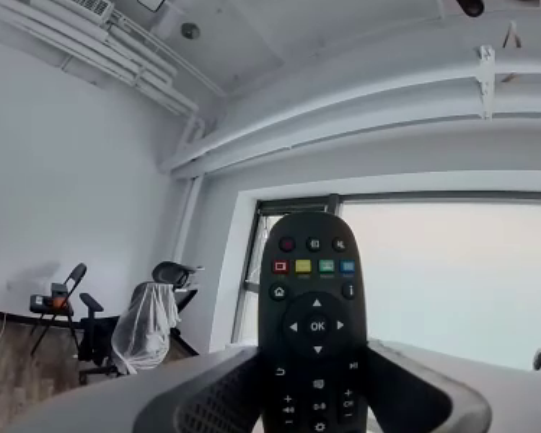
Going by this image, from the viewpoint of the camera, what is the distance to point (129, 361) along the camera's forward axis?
41.88 inches

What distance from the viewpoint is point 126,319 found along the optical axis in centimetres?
107.1

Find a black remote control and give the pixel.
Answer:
[313, 337]

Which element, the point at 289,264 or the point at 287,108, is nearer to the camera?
the point at 289,264

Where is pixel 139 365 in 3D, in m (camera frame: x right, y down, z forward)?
(-0.863, 0.895, 1.113)

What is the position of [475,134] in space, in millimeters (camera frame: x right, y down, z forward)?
(1092, -493, 854)

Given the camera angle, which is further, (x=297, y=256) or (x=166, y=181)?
(x=166, y=181)

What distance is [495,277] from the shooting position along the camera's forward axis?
0.812m

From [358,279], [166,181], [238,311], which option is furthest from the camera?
[166,181]

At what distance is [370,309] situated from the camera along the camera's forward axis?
1.299 m

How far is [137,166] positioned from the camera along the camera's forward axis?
241.6 cm

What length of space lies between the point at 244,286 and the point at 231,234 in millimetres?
537

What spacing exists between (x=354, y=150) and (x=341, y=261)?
1.475 meters

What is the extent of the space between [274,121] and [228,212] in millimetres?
1115

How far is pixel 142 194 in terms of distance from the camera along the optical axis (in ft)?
8.064

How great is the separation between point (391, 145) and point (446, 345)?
4.253 ft

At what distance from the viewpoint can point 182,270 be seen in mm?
1263

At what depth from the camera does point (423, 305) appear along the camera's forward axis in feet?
3.495
